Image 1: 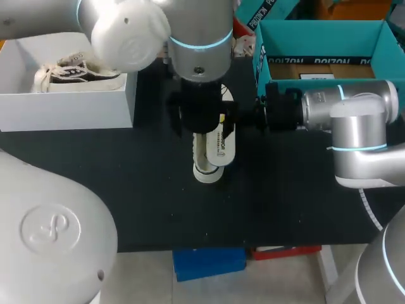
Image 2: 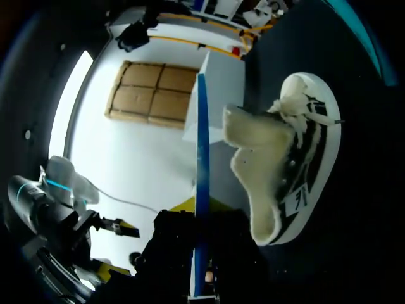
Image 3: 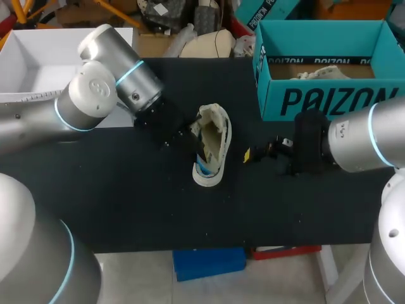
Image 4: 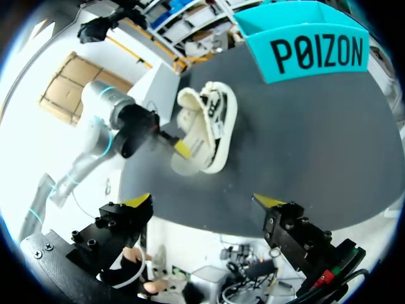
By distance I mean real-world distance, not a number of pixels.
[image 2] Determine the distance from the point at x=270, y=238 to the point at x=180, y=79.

about 167 centimeters

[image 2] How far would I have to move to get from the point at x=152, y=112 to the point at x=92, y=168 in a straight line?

about 110 centimeters

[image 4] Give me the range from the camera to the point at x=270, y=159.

about 25 centimeters

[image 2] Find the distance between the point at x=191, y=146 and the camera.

about 159 centimeters

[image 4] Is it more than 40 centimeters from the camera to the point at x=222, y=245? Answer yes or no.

yes

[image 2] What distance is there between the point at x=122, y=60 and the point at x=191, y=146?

about 171 centimeters

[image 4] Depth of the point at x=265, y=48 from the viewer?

about 21 centimeters

